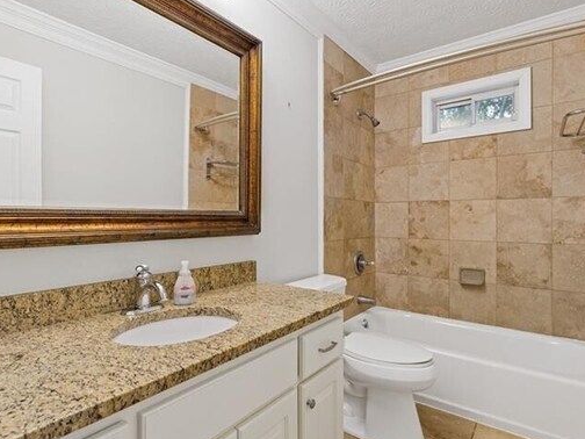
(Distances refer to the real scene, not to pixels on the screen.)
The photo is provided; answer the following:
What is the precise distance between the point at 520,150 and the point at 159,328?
2.48 meters

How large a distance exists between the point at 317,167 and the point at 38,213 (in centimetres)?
155

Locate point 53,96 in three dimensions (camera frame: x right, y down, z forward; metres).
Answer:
(-0.72, -0.37, 1.00)

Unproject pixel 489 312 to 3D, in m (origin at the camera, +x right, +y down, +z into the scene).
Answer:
(1.37, 0.66, 2.50)

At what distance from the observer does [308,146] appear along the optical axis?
6.89ft

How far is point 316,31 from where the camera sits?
217 cm

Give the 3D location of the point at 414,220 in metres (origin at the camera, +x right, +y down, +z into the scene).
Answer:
(0.96, 0.01, 2.80)

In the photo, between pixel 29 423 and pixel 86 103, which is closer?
pixel 29 423

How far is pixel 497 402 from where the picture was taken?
1937 millimetres

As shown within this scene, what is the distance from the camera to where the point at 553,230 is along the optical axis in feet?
7.55

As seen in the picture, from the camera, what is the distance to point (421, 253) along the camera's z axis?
109 inches

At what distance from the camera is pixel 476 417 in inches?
78.2

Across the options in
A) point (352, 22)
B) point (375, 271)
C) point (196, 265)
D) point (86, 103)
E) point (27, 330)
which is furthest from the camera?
point (375, 271)

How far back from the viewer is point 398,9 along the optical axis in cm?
213

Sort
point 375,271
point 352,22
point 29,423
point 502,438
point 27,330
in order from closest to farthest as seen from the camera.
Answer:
point 29,423
point 27,330
point 502,438
point 352,22
point 375,271

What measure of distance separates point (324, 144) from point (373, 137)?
0.88 m

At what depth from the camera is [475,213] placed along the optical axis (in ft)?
8.40

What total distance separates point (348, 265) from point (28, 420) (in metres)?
2.18

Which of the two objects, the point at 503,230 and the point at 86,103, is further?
the point at 503,230

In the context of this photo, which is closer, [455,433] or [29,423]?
[29,423]

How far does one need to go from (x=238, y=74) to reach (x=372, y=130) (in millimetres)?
1597

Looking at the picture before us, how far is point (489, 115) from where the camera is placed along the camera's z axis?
8.53ft

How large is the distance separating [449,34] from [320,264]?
5.90ft
